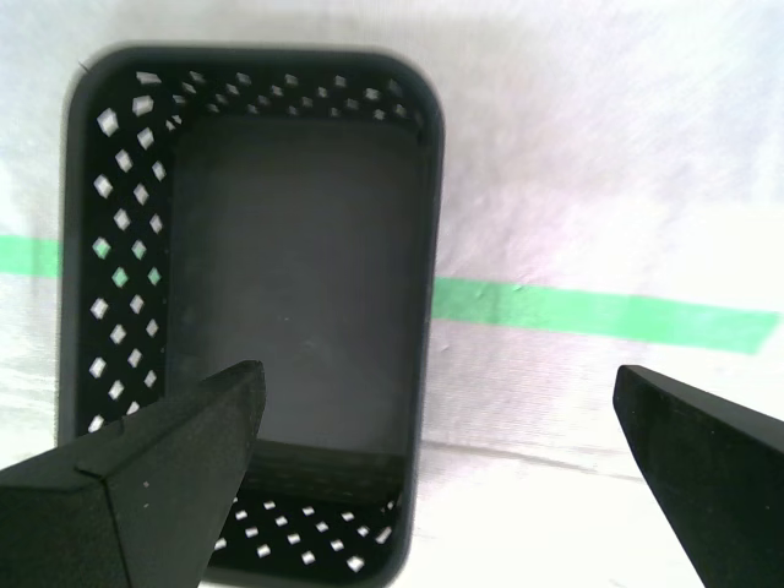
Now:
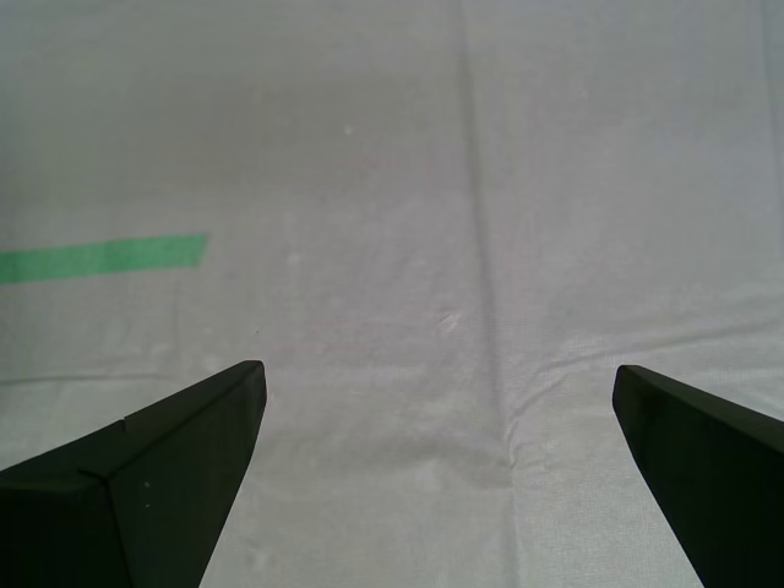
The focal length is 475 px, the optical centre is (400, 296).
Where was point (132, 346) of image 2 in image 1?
hidden
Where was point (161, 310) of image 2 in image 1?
hidden
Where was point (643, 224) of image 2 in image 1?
out of view
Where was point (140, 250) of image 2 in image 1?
[677, 317]
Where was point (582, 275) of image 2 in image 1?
out of view
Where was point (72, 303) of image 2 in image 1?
[566, 365]
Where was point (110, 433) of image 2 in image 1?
on the gripper
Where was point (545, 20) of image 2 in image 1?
out of view
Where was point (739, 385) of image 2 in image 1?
out of view
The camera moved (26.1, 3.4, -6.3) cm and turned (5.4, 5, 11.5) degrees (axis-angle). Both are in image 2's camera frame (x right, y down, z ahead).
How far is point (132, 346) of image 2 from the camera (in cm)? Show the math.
Same point in image 1: hidden, so can't triangulate
Depth by eye ≈ 28.0 cm
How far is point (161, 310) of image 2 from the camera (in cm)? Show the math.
Same point in image 1: hidden, so can't triangulate
Depth by eye ≈ 27.9 cm
